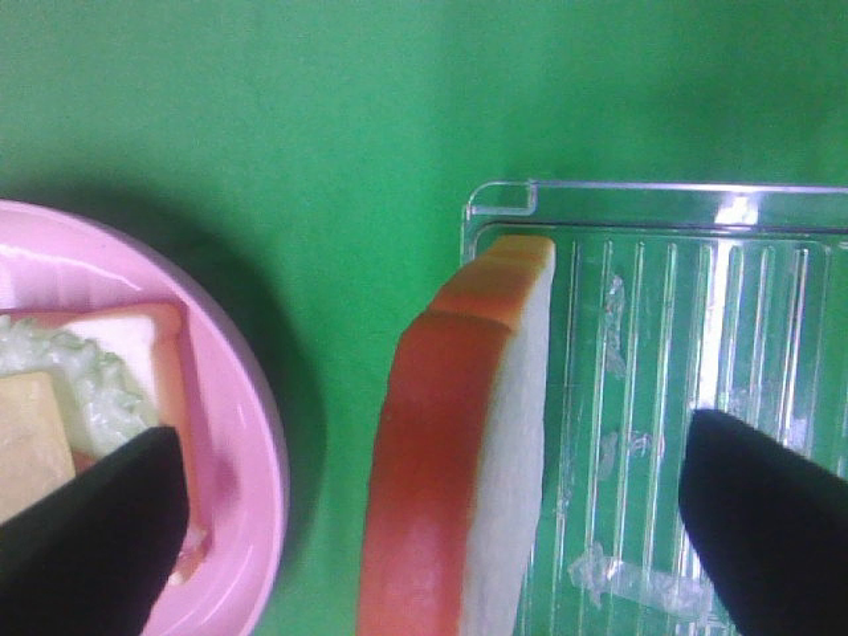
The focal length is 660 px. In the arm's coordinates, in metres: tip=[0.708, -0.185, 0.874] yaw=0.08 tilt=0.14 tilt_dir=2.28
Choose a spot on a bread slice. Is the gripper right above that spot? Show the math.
Bread slice: pixel (455, 497)
Going straight down, the gripper lands at: (425, 467)
Gap right in the picture ≈ 0.005 m
Gap up in the picture ≈ -0.001 m
Picture right, in the arm's axes = (cos(yaw), sin(yaw)) = (cos(0.08), sin(0.08)) = (0.997, 0.080)
Picture up, in the arm's axes = (-sin(yaw), cos(yaw)) = (-0.080, 0.997)
Move = gap right × picture right + gap up × picture up = 0.005 × (0.997, 0.080) + (-0.001) × (-0.080, 0.997) = (0.005, -0.001) m
Goal = tip + move = (0.708, -0.185) + (0.005, -0.001) = (0.713, -0.186) m
Distance to move = √(0.005² + (-0.001)²) = 0.005 m
Lined up (within 0.02 m)? 0.005 < 0.02, so yes
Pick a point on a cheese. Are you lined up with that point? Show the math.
Cheese: pixel (36, 464)
Going straight down, the gripper lands at: (425, 467)
Gap right in the picture ≈ -0.143 m
Gap up in the picture ≈ -0.060 m
Picture right, in the arm's axes = (cos(yaw), sin(yaw)) = (cos(0.08), sin(0.08)) = (0.997, 0.080)
Picture up, in the arm's axes = (-sin(yaw), cos(yaw)) = (-0.080, 0.997)
Move = gap right × picture right + gap up × picture up = -0.143 × (0.997, 0.080) + (-0.060) × (-0.080, 0.997) = (-0.138, -0.071) m
Goal = tip + move = (0.708, -0.185) + (-0.138, -0.071) = (0.570, -0.256) m
Distance to move = √((-0.138)² + (-0.071)²) = 0.155 m
Lined up (within 0.02 m)? 0.155 ≥ 0.02, so no
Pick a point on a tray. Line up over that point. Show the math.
Tray: pixel (702, 294)
Going straight down, the gripper lands at: (425, 467)
Gap right in the picture ≈ 0.092 m
Gap up in the picture ≈ 0.003 m
Picture right, in the arm's axes = (cos(yaw), sin(yaw)) = (cos(0.08), sin(0.08)) = (0.997, 0.080)
Picture up, in the arm's axes = (-sin(yaw), cos(yaw)) = (-0.080, 0.997)
Move = gap right × picture right + gap up × picture up = 0.092 × (0.997, 0.080) + 0.003 × (-0.080, 0.997) = (0.091, 0.010) m
Goal = tip + move = (0.708, -0.185) + (0.091, 0.010) = (0.799, -0.175) m
Distance to move = √(0.091² + 0.010²) = 0.092 m
Lined up to begin with (within 0.02 m)? 0.092 ≥ 0.02, so no
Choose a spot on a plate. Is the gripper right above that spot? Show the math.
Plate: pixel (62, 261)
Going straight down, the gripper lands at: (425, 467)
Gap right in the picture ≈ -0.147 m
Gap up in the picture ≈ 0.006 m
Picture right, in the arm's axes = (cos(yaw), sin(yaw)) = (cos(0.08), sin(0.08)) = (0.997, 0.080)
Picture up, in the arm's axes = (-sin(yaw), cos(yaw)) = (-0.080, 0.997)
Move = gap right × picture right + gap up × picture up = -0.147 × (0.997, 0.080) + 0.006 × (-0.080, 0.997) = (-0.147, -0.006) m
Goal = tip + move = (0.708, -0.185) + (-0.147, -0.006) = (0.561, -0.191) m
Distance to move = √((-0.147)² + (-0.006)²) = 0.147 m
Lined up (within 0.02 m)? 0.147 ≥ 0.02, so no
